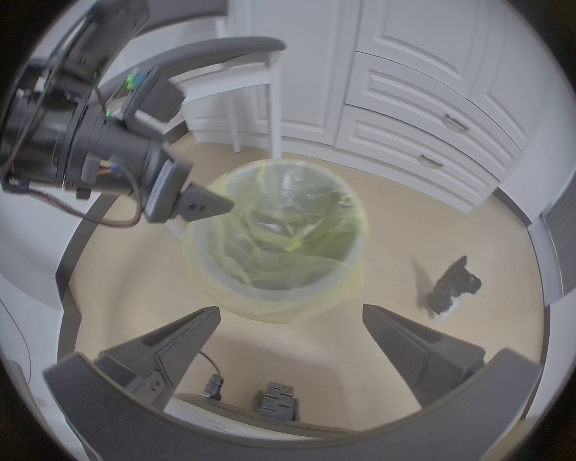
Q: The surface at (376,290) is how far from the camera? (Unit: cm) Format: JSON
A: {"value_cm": 37.4}
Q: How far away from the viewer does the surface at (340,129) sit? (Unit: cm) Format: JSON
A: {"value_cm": 51.2}
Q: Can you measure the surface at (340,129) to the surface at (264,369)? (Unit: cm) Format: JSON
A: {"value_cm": 78.0}
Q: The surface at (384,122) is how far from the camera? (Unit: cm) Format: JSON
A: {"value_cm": 42.5}
